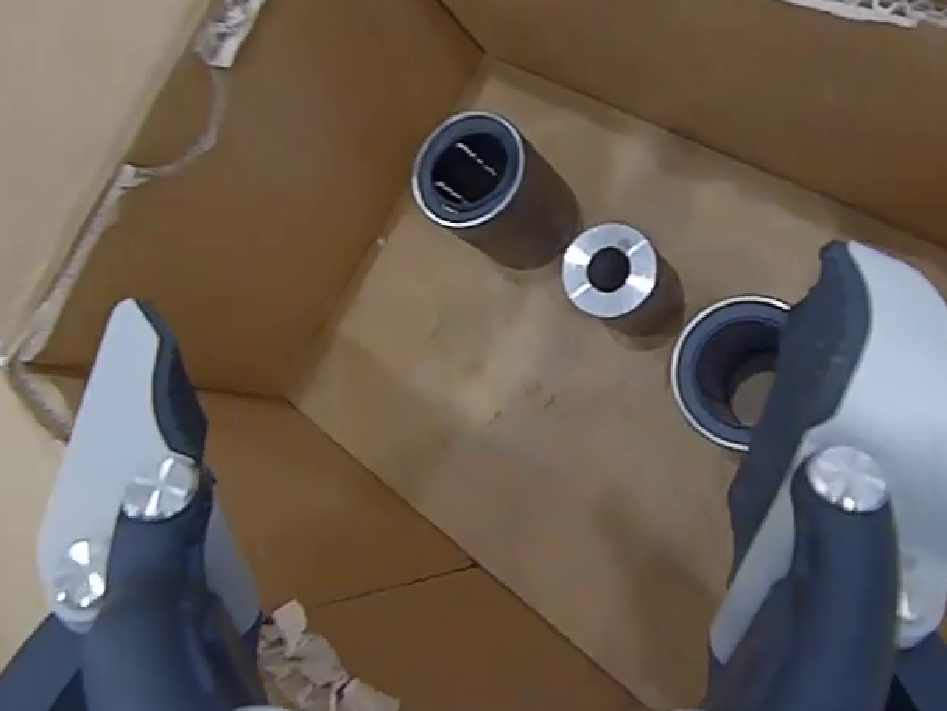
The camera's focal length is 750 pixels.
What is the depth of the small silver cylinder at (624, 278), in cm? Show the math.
Actual span: about 3.6 cm
Opposite edges: (584, 312), (656, 253)
Span in the image = sqrt((656 - 584)^2 + (312 - 253)^2) = 93 px
Depth = focal length * actual span / span in the image = 750 * 3.6 / 93 = 29.0 cm
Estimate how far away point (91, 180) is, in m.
0.267
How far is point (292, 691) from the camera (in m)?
0.199
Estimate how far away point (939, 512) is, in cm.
8.0
